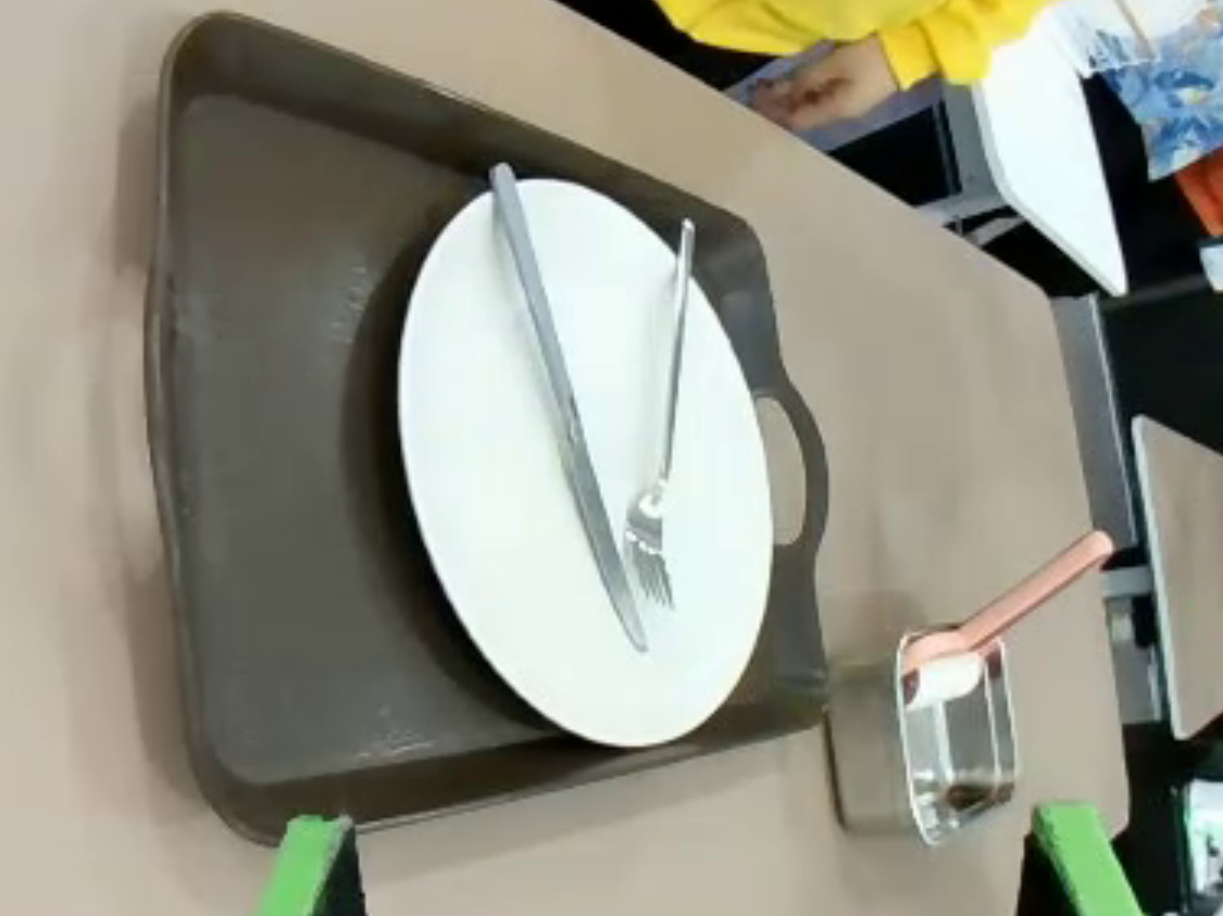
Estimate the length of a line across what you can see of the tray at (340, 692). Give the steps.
Actual span ≈ 28.0 cm
Edges: (443, 94), (531, 789)
Span in the image = sqrt((531 - 443)^2 + (789 - 94)^2) = 701 px
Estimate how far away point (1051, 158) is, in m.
1.455
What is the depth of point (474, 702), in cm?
45.9
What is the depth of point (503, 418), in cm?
48.0
